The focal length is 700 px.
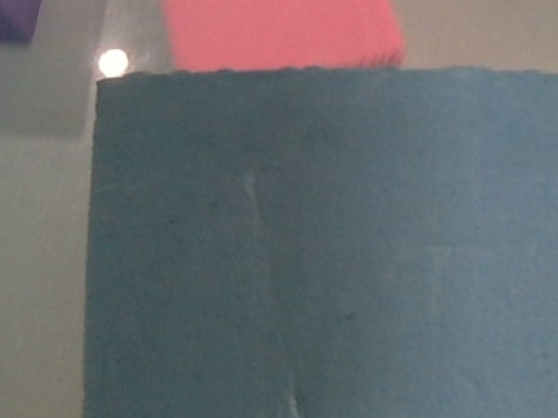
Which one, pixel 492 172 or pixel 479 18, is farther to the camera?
pixel 479 18

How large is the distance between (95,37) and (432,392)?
0.722 ft

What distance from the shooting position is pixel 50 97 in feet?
0.794

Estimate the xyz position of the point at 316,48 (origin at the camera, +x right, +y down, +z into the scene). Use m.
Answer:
(0.010, -0.041, 0.174)

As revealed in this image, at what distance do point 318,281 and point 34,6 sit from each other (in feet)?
0.724

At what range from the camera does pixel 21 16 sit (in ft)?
0.767

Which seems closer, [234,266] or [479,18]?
[234,266]

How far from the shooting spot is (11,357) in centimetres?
22.1

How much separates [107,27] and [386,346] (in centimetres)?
21.9

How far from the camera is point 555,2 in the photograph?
0.810 feet

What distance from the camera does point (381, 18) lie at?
0.176 meters

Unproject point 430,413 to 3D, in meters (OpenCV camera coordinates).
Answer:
(0.012, 0.016, 0.056)

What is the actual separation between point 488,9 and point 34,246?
177 millimetres

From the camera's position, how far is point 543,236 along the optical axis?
0.056 m

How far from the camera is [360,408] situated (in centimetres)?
5.5

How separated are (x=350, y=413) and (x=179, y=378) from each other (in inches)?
0.53

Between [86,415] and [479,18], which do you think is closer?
[86,415]

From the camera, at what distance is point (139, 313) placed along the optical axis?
0.058 m

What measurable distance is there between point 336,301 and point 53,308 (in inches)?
7.31

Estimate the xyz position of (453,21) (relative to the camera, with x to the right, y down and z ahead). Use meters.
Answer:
(0.063, -0.067, 0.246)

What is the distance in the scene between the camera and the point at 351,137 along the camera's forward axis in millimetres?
56
